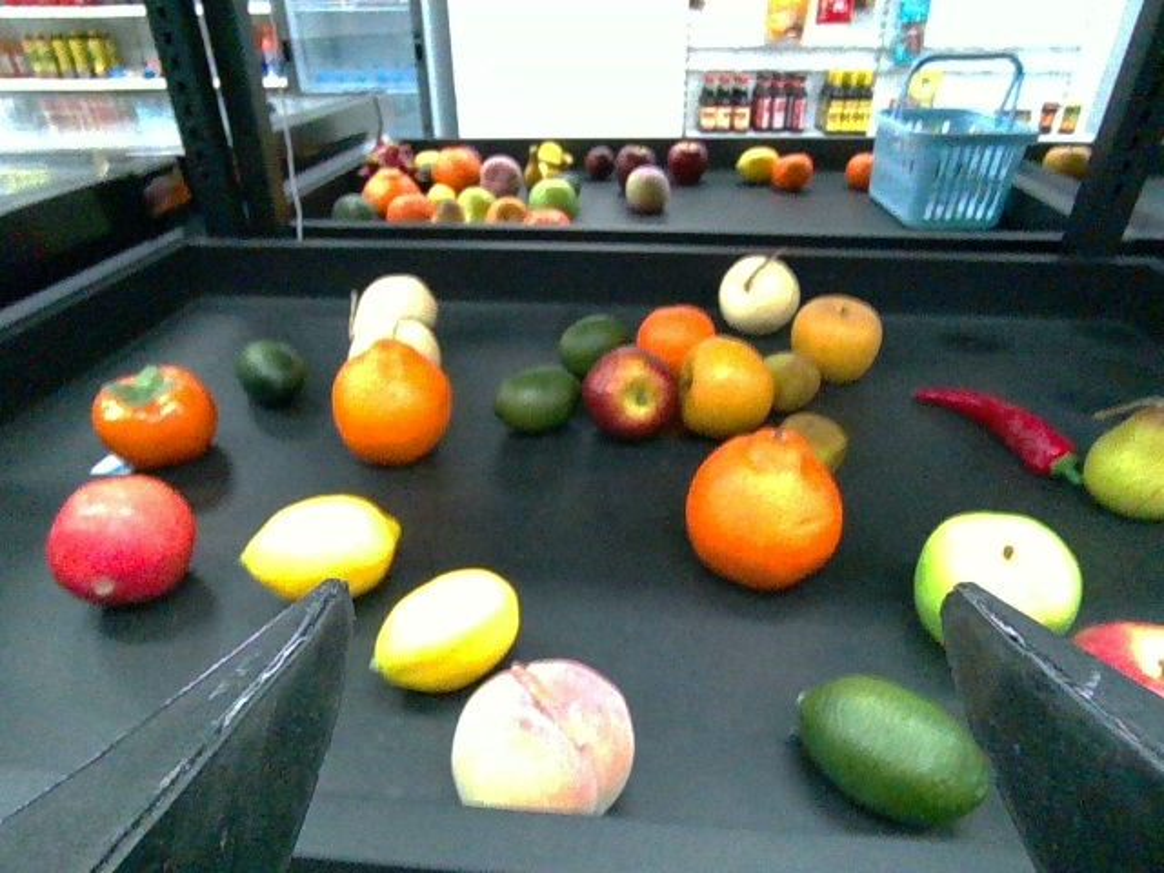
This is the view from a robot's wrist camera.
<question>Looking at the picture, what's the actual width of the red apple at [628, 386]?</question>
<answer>8.2 cm</answer>
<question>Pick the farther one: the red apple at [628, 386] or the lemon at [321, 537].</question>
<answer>The red apple</answer>
